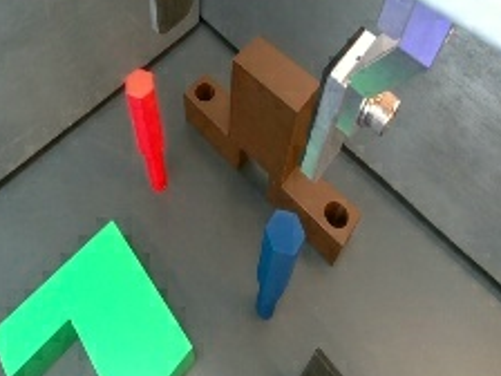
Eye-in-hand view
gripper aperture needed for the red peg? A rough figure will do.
2 cm.
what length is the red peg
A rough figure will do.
10 cm.
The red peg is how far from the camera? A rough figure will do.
25 cm.
